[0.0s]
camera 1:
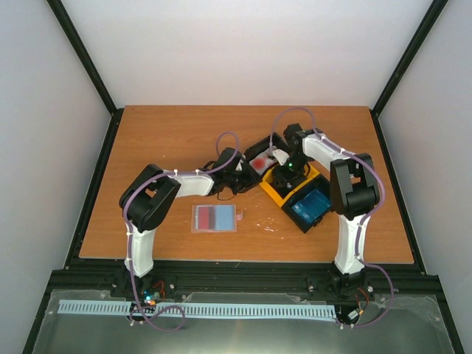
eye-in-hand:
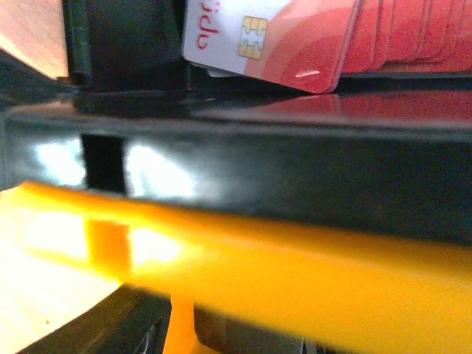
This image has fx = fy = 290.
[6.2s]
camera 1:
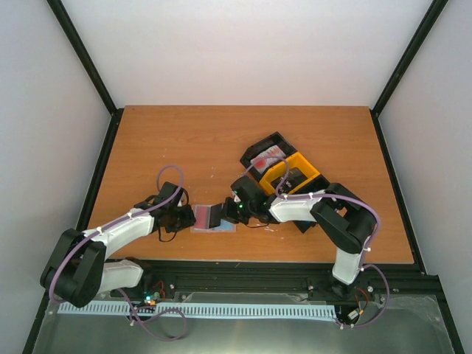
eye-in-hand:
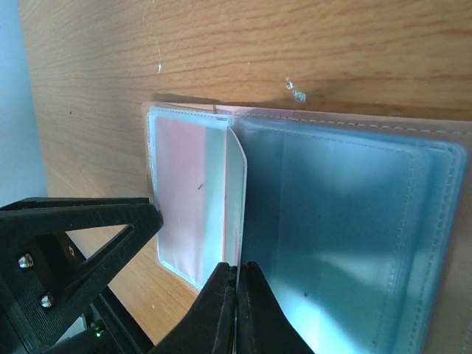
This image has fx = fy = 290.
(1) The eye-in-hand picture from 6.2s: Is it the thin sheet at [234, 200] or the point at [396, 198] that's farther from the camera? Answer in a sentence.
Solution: It would be the thin sheet at [234, 200].
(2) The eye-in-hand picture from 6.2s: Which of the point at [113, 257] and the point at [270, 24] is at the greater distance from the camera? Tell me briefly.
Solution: the point at [113, 257]
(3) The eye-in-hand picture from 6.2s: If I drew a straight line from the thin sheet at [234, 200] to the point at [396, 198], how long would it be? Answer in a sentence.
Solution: It's about 6.2 centimetres.
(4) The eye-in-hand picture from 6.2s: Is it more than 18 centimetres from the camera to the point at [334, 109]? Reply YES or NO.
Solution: NO.
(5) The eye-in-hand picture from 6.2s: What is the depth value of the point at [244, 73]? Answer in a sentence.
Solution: The point at [244, 73] sits about 11.1 centimetres away.
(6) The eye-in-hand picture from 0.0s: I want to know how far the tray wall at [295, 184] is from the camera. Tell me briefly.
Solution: Estimated at 2.7 centimetres.
